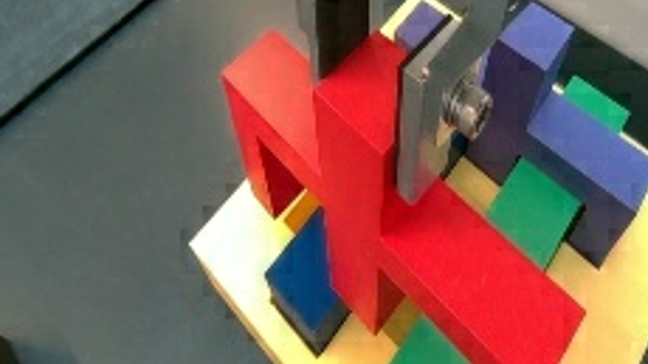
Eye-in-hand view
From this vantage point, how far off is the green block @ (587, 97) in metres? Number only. 0.268
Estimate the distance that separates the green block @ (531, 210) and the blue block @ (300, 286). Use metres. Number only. 0.129
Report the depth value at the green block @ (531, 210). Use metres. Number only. 0.240
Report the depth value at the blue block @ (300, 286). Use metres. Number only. 0.229
